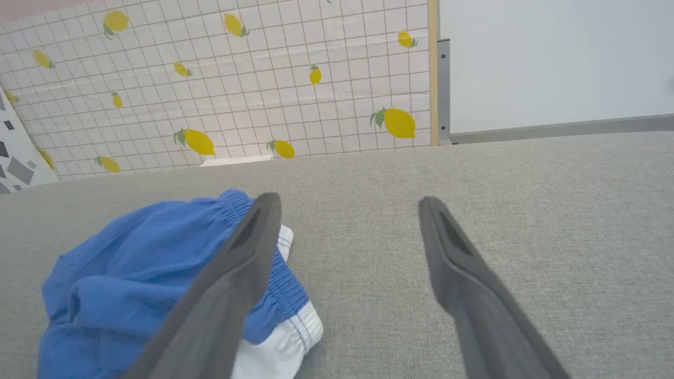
Ranking the spot at (497, 189) and the garment at (122, 294) by distance from the camera, which comes out farther?
1. the garment at (122, 294) 2. the spot at (497, 189)
2
Please tell me the depth of the spot at (208, 181) as seen from the camera.
1. 9.5 cm 2. 26.4 cm 3. 43.9 cm 4. 15.9 cm
3
Find the distance between the spot at (115, 110) and the camera.
1. 101.3 cm 2. 53.2 cm
1
For the log: distance between the garment at (122, 294) and the spot at (115, 110)?
1. 52.1 cm 2. 103.9 cm 3. 207.1 cm
2
The spot at (643, 232) is it farther from camera than the spot at (618, 109)?
1. Yes 2. No
2
how far away is the spot at (618, 109) from the spot at (643, 232)
1. 191.2 cm 2. 98.2 cm
2
How far is the spot at (497, 189) from the spot at (582, 130)?
1. 93.7 cm 2. 159.0 cm 3. 269.8 cm
1
